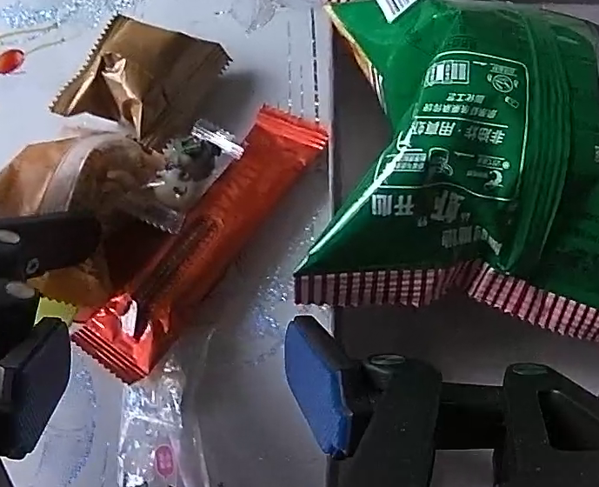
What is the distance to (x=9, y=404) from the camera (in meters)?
0.093

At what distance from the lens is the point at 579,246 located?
0.171 meters

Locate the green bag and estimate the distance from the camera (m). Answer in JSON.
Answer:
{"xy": [487, 152], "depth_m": 0.164}

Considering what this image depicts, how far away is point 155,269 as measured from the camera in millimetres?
222

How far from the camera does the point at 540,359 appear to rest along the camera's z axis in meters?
0.208

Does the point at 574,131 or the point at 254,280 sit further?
the point at 254,280

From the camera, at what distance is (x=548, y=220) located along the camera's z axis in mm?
168

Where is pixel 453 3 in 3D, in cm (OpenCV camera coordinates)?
(4.9, -7.1, 18.5)

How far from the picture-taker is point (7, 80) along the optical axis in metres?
0.293

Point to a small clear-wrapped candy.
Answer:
[186, 176]

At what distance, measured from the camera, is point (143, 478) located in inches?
7.92

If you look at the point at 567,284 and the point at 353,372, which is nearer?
the point at 353,372

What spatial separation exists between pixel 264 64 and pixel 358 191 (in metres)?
0.130

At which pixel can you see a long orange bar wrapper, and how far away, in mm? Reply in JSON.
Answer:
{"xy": [209, 239], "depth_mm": 226}

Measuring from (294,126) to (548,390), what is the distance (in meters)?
0.183

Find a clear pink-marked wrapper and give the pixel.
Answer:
(160, 439)

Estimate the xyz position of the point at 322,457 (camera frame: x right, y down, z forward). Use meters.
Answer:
(0.009, 0.069, 0.202)

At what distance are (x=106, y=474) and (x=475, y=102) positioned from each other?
0.541 feet

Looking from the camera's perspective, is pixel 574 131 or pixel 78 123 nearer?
pixel 574 131

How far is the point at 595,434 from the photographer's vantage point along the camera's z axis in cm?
7.7

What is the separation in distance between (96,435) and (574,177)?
0.567ft
